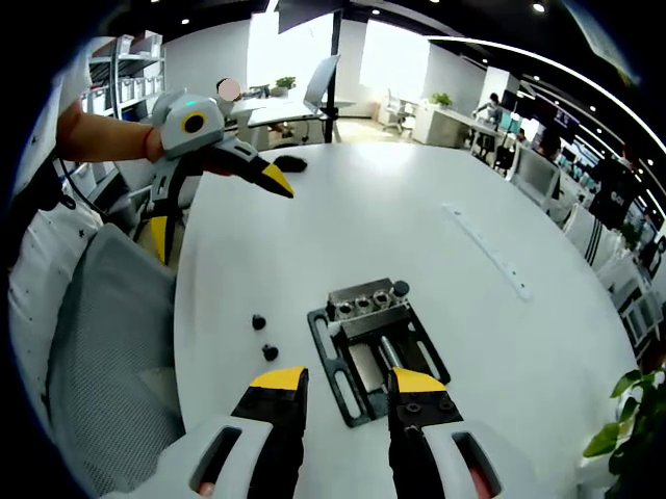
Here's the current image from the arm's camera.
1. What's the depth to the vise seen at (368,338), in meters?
0.23
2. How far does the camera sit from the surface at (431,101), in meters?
3.15
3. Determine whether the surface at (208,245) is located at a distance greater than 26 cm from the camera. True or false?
true
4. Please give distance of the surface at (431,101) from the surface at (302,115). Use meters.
4.13
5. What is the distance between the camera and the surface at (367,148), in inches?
27
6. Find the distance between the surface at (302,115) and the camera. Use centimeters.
62
